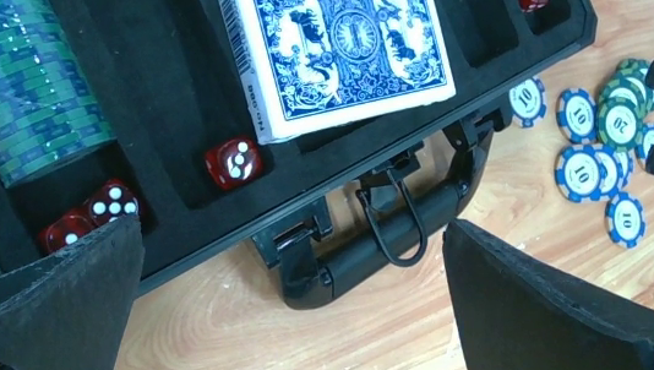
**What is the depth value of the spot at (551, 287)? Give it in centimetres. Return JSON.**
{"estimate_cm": 9.8}

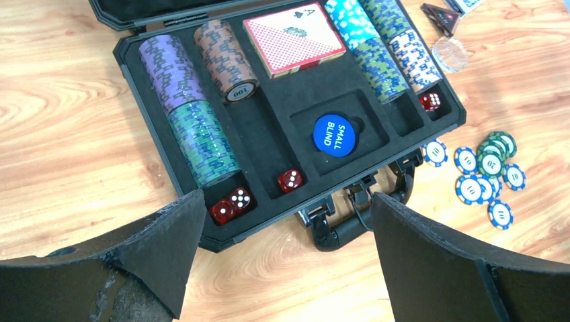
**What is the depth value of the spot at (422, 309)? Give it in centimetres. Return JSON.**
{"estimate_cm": 9.3}

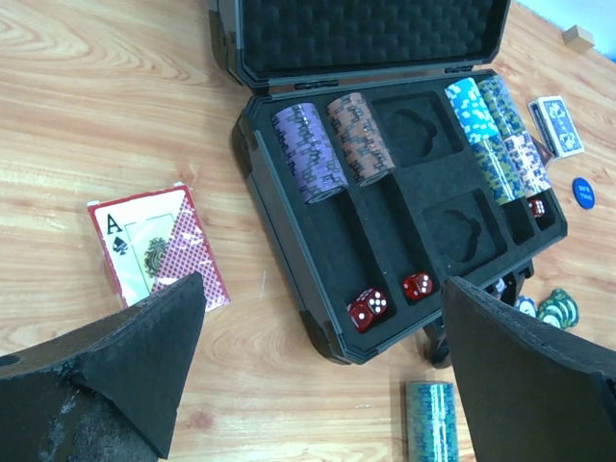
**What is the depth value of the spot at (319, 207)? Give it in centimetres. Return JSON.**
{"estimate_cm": 32.9}

